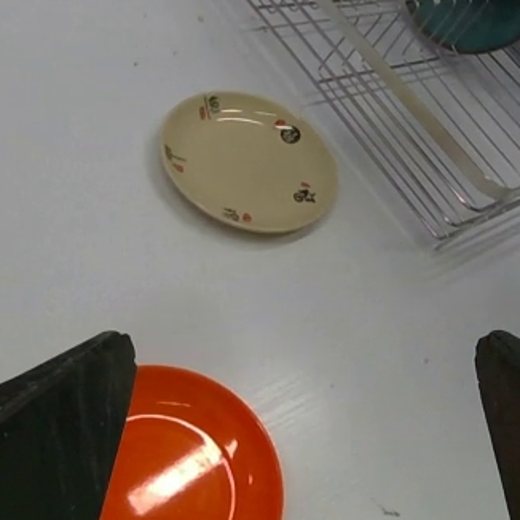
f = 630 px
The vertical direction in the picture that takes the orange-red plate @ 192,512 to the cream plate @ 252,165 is up.
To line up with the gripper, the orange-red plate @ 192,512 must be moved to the right in this image.
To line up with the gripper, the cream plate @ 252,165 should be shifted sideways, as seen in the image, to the right.
